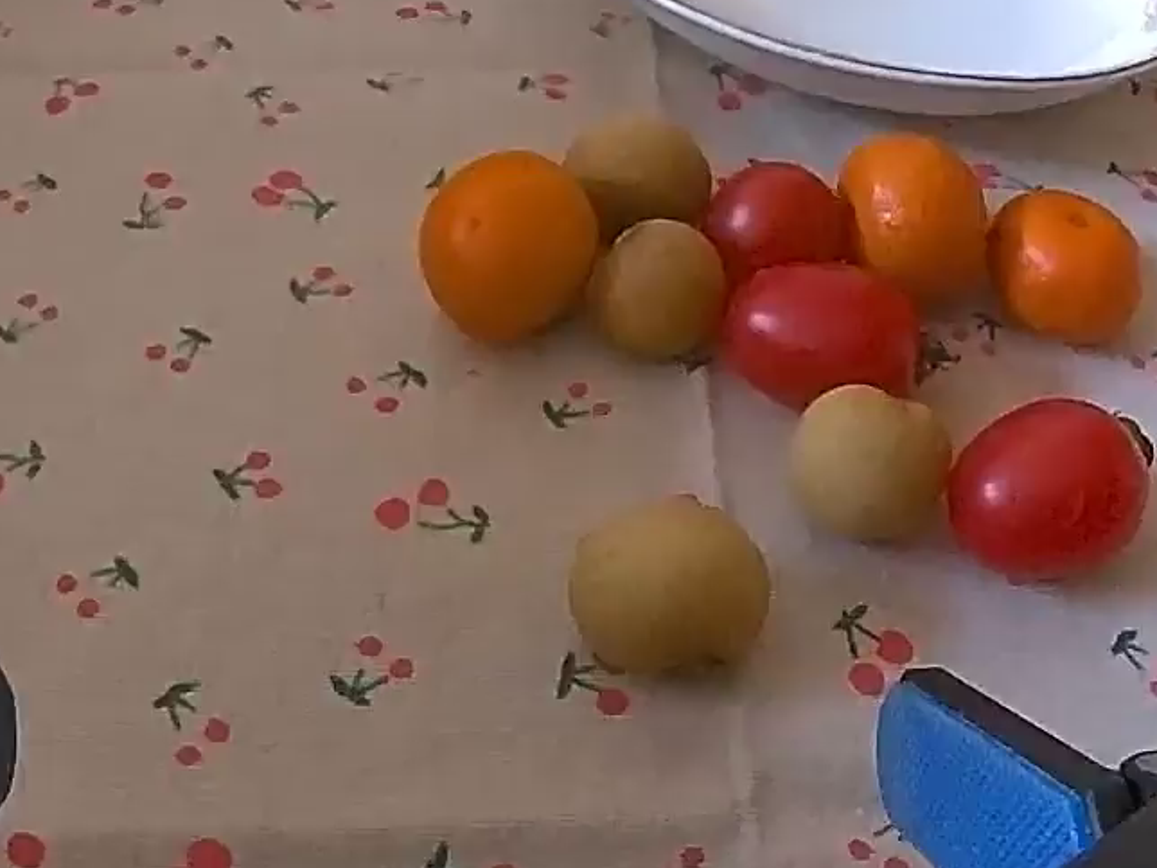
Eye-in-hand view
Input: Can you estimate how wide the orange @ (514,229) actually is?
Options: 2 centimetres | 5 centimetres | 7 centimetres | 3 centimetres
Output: 3 centimetres
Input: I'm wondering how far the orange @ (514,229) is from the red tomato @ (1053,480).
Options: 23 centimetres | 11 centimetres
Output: 11 centimetres
